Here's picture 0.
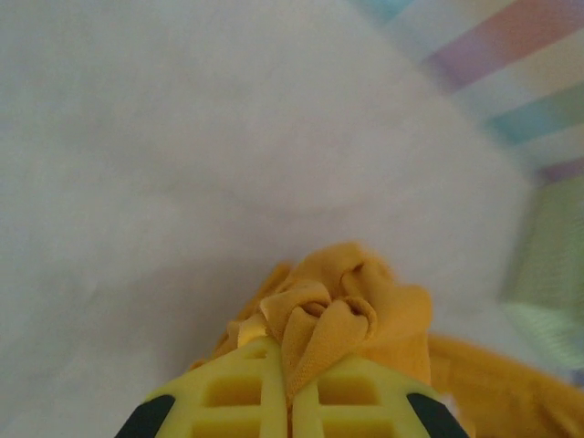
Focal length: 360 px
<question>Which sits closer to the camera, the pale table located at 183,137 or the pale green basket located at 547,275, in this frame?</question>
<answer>pale table</answer>
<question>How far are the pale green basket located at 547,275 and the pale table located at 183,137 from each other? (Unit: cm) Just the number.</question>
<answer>56.8</answer>
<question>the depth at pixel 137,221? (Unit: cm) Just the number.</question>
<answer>31.1</answer>
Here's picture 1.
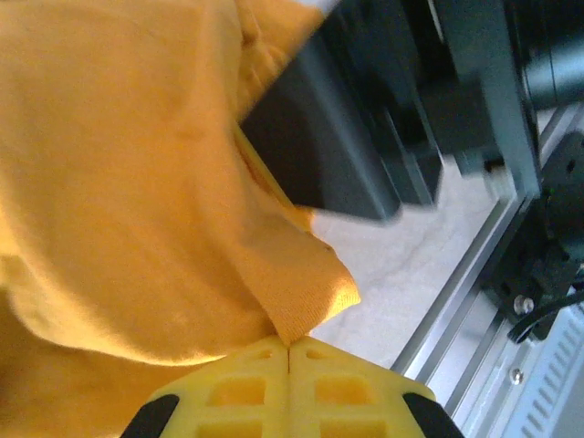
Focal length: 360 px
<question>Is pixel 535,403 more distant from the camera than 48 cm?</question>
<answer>no</answer>
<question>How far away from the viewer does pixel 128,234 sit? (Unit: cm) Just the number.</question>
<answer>12.8</answer>
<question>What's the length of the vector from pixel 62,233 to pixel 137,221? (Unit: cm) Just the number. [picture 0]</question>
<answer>5.7</answer>
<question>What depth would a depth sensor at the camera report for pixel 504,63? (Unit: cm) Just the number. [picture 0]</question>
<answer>54.1</answer>
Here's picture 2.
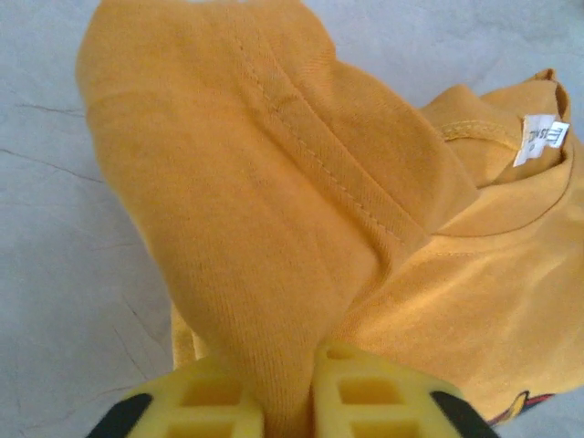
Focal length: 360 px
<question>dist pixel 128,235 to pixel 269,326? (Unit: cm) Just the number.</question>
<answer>8.0</answer>
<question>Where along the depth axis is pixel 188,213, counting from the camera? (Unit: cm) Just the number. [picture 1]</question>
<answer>12.9</answer>
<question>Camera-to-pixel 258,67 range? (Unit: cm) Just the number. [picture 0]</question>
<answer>39.9</answer>
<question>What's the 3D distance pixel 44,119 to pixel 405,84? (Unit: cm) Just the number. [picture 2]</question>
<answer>18.4</answer>
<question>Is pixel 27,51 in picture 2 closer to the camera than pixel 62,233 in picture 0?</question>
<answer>yes</answer>
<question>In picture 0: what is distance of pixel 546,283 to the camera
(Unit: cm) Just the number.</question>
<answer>54.2</answer>
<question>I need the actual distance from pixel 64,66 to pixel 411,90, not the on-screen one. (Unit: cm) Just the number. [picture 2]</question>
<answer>17.8</answer>
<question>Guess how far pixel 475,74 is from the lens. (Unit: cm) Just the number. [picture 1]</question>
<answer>7.4</answer>
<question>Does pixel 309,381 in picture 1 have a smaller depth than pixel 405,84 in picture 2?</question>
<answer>yes</answer>
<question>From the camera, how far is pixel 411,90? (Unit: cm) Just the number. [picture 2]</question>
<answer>21.3</answer>
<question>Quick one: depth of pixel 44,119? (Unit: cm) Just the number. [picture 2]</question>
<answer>11.8</answer>
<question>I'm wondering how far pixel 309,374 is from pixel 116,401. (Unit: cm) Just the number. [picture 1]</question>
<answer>10.5</answer>
